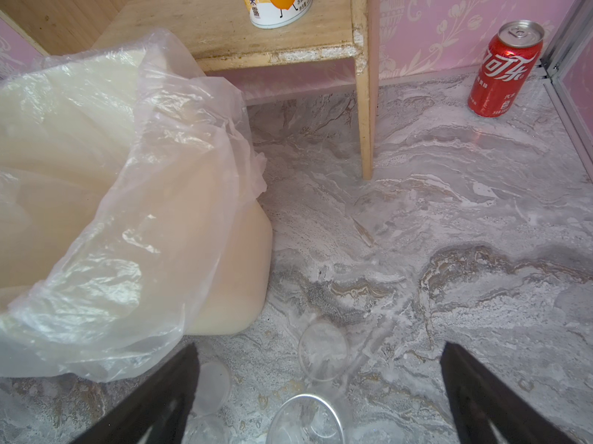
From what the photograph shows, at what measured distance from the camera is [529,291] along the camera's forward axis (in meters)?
0.286

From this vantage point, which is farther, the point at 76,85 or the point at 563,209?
the point at 563,209

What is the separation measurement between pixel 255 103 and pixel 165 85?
1.380 feet

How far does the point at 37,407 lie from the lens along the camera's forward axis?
408 mm

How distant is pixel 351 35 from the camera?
0.760 ft

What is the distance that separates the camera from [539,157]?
0.347 metres

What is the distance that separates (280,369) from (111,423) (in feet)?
0.990

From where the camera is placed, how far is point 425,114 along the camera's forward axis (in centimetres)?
43.6

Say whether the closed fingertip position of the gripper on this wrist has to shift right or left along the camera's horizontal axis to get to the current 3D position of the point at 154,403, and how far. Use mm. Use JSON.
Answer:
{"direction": "left", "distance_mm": 49}

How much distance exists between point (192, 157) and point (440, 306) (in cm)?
32.3

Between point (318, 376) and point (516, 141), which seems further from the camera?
point (516, 141)

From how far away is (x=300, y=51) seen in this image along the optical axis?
248 millimetres

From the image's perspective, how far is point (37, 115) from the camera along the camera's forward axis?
0.847ft

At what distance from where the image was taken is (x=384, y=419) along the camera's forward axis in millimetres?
280

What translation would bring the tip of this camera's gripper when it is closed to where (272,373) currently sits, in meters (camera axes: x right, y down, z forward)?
(-0.038, 0.137, 0.239)

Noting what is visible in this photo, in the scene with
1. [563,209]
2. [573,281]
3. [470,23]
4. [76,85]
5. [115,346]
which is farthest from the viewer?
[470,23]

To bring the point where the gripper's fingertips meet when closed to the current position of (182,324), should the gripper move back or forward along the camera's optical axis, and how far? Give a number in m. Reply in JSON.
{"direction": "forward", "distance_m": 0.061}

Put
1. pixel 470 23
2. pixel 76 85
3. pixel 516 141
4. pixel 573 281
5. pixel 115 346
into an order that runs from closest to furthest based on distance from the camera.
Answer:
pixel 115 346 < pixel 76 85 < pixel 573 281 < pixel 516 141 < pixel 470 23

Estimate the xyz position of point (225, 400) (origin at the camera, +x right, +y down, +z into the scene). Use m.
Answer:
(-0.091, 0.217, 0.338)

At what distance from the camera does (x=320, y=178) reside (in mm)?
439

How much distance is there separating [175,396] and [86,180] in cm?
31.8

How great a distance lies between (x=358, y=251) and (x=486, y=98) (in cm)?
30.8

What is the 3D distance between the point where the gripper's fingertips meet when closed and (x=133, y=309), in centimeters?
9.7

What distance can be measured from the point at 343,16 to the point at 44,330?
318mm

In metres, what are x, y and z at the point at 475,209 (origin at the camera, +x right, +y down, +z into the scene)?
(0.263, -0.017, 0.344)

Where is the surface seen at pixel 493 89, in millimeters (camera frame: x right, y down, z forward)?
(302, -190, 353)
